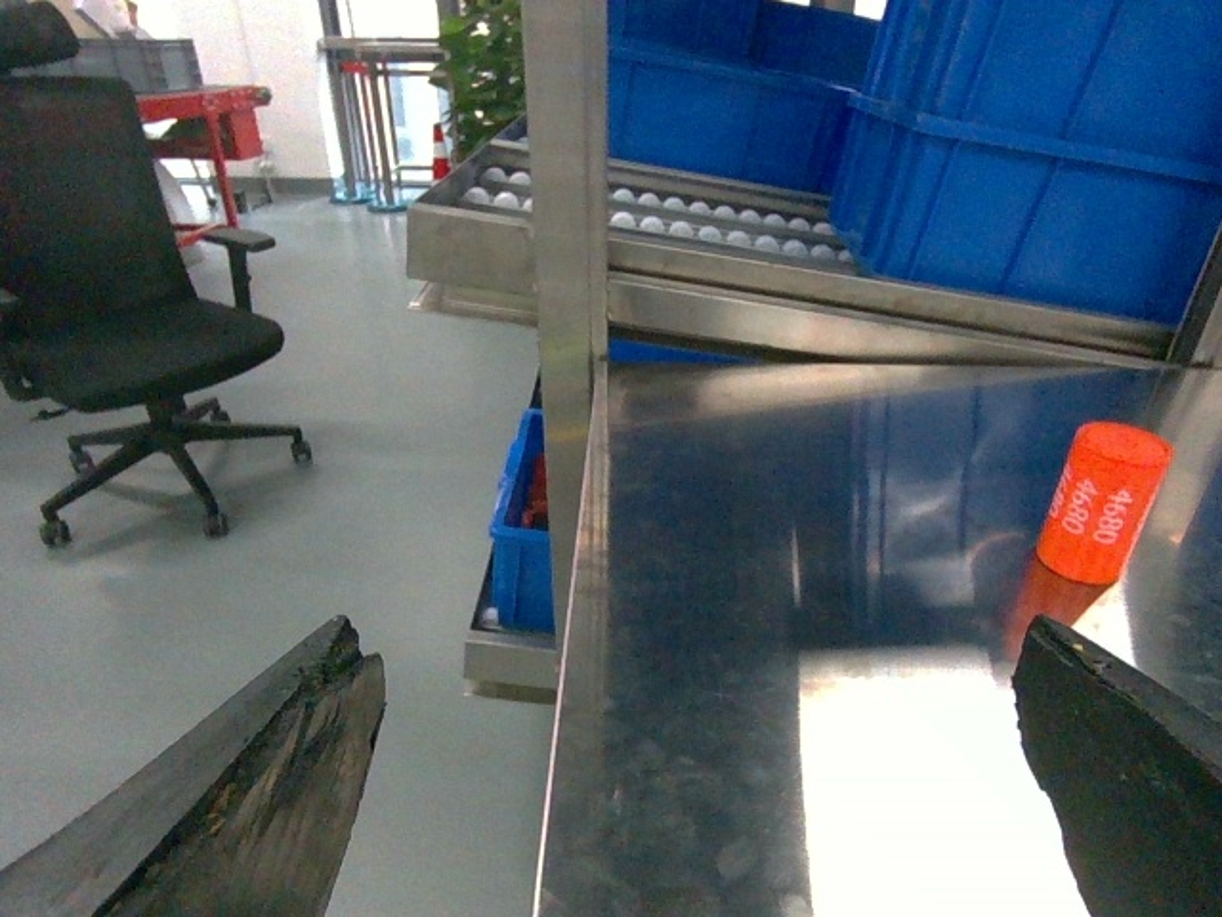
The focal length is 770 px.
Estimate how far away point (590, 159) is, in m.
0.64
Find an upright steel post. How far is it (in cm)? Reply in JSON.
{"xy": [568, 182], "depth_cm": 64.7}
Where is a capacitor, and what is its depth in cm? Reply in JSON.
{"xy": [1102, 501], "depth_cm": 42.2}
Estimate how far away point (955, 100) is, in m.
0.71
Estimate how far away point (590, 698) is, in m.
0.37
